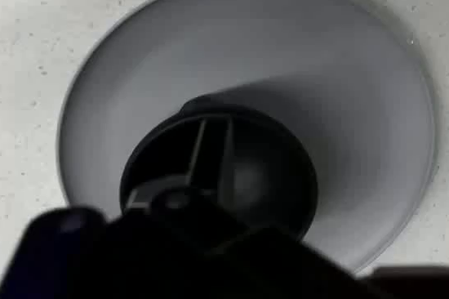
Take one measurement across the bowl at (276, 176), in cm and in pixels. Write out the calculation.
Physical size: about 11.1 cm
Edges: (134, 148), (317, 176)
Size in pixels = sqrt((317 - 134)^2 + (176 - 148)^2) = 185 px
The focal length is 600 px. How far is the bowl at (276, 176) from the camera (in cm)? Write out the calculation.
Distance = focal length * physical size / size in pixels = 600 * 11.1 / 185 = 36.0 cm
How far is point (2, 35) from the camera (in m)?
0.383
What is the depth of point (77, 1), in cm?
38.1
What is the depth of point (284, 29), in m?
0.402
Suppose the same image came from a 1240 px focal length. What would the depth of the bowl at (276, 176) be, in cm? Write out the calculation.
Distance = focal length * physical size / size in pixels = 1240 * 11.1 / 185 = 74.4 cm
